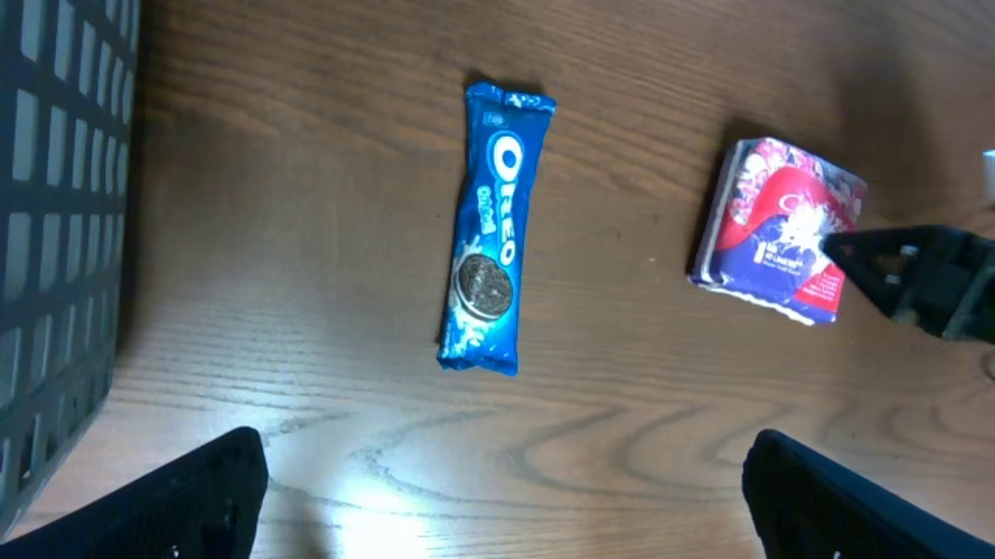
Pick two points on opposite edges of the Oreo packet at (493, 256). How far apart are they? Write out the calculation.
True size ≈ 19.2 cm
Edge pixels: (481, 365), (512, 92)
Size in pixels = √((512 − 481)² + (365 − 92)²) = 275 px
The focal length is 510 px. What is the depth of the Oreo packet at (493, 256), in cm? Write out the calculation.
Depth = focal length × true size ÷ size in pixels = 510 × 19.2 ÷ 275 = 35.6 cm
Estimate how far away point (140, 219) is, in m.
0.300
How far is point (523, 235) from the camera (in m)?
0.360
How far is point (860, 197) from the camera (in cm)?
41.1
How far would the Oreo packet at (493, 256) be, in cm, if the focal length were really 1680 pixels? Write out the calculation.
Depth = focal length × true size ÷ size in pixels = 1680 × 19.2 ÷ 275 = 117.3 cm
